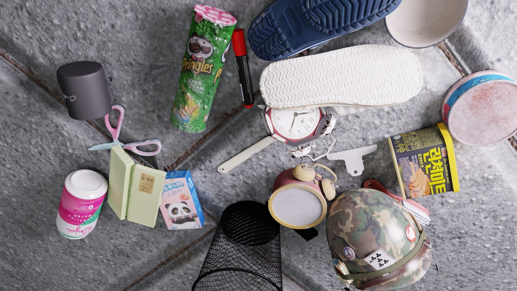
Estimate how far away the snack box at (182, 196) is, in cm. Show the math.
Edge pixels: (168, 171), (186, 229)
Real size parallel to the image plane: about 13.9 cm
Size in pixels = sqrt((186 - 168)^2 + (229 - 171)^2) = 61 px
Focal length: about 370 px
Distance from the camera = focal length * real size / size in pixels = 370 * 13.9 / 61 = 84.3 cm
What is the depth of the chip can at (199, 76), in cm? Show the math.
Edge pixels: (217, 8), (189, 132)
Real size parallel to the image plane: about 22.6 cm
Size in pixels = sqrt((217 - 189)^2 + (132 - 8)^2) = 127 px
Distance from the camera = focal length * real size / size in pixels = 370 * 22.6 / 127 = 65.8 cm
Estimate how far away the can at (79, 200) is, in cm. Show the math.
Edge pixels: (89, 169), (73, 239)
Real size parallel to the image plane: about 16.5 cm
Size in pixels = sqrt((89 - 73)^2 + (239 - 169)^2) = 72 px
Distance from the camera = focal length * real size / size in pixels = 370 * 16.5 / 72 = 84.8 cm
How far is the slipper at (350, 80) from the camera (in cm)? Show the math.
Edge pixels: (260, 78), (422, 74)
Real size parallel to the image plane: about 27.5 cm
Size in pixels = sqrt((422 - 260)^2 + (78 - 74)^2) = 162 px
Distance from the camera = focal length * real size / size in pixels = 370 * 27.5 / 162 = 62.8 cm
